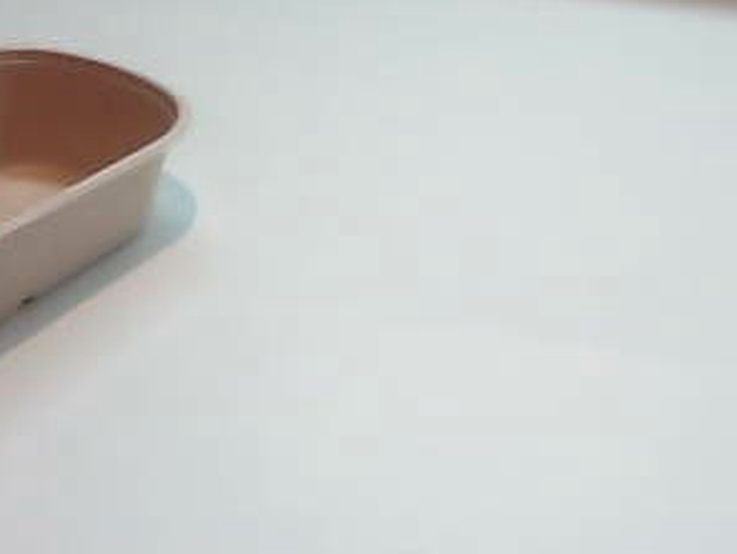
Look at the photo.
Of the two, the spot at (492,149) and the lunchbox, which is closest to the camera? The lunchbox.
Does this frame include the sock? No.
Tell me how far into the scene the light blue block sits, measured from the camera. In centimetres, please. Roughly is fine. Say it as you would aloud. Not in view.
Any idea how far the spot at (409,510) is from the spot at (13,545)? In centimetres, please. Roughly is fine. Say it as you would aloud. Eleven centimetres.
